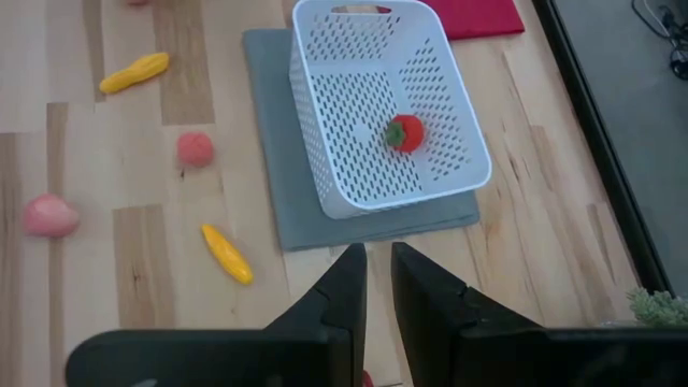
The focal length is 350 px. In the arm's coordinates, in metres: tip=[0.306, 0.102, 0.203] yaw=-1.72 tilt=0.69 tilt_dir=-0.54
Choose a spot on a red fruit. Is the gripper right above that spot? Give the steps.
Red fruit: at (404, 133)
Spot straight below the gripper: (283, 279)
Offset right in the image ≈ 0.111 m
Offset up in the image ≈ 0.143 m
Image right, in the arm's axes = (cos(yaw), sin(yaw)) = (cos(-1.72), sin(-1.72)) = (-0.149, -0.989)
Image up, in the arm's axes = (-sin(yaw), cos(yaw)) = (0.989, -0.149)
Move = offset right × image right + offset up × image up = 0.111 × (-0.149, -0.989) + 0.143 × (0.989, -0.149) = (0.125, -0.131) m
New position = tip + move = (0.306, 0.102) + (0.125, -0.131) = (0.431, -0.029) m
Distance to move = √(0.125² + (-0.131)²) = 0.181 m
Lined up (within 0.02 m)? 0.181 ≥ 0.02, so no
